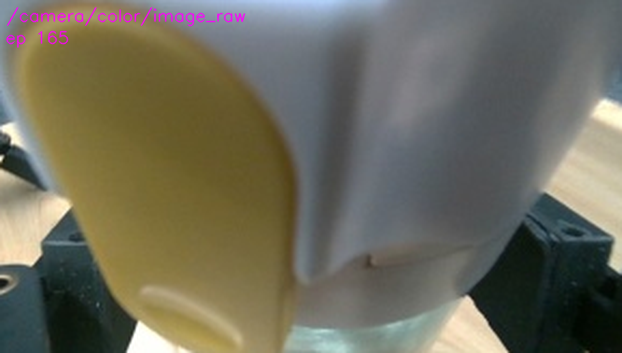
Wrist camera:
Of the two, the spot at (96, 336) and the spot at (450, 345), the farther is the spot at (450, 345).
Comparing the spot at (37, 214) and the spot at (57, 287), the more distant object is the spot at (37, 214).
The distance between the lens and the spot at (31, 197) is 336 mm.
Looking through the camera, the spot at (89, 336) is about 72 mm away.
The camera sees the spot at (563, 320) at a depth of 82 mm.
